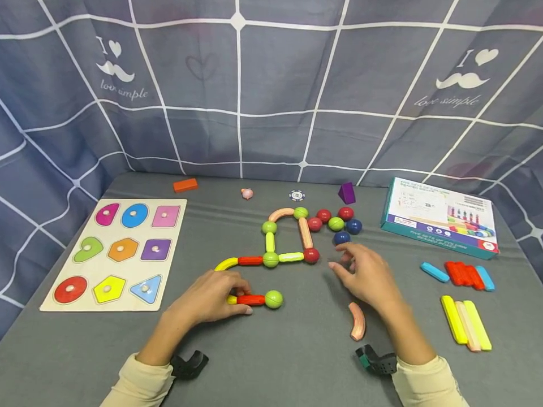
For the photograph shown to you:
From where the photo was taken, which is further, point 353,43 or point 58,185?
point 58,185

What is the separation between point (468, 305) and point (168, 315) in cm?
52.7

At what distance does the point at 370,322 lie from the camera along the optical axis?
476mm

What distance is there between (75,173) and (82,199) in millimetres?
71

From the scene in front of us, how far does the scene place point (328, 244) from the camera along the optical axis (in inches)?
23.11

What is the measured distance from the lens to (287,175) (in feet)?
2.31

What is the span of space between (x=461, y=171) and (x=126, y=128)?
79.2 centimetres

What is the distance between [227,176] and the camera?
28.28 inches

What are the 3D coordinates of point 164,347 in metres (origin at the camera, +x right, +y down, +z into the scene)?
(-0.153, 0.228, 0.367)

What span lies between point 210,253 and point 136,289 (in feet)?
0.52

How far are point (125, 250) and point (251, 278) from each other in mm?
284

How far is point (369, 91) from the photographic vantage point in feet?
1.61

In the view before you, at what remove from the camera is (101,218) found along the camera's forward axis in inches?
24.14

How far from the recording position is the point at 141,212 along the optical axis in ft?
2.05

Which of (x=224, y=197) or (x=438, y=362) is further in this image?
(x=224, y=197)

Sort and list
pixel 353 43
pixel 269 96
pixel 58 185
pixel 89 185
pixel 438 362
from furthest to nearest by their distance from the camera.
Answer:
1. pixel 89 185
2. pixel 58 185
3. pixel 269 96
4. pixel 353 43
5. pixel 438 362

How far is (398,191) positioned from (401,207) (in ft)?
0.18

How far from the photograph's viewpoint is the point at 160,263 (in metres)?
0.54

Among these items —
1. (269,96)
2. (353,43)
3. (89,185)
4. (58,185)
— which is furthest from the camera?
(89,185)

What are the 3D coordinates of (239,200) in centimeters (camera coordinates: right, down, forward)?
(-8.2, -0.9, 66.2)

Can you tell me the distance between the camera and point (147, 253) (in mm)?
553

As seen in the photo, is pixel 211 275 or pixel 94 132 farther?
pixel 94 132

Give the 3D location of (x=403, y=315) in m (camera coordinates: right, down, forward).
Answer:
(0.193, 0.184, 0.392)
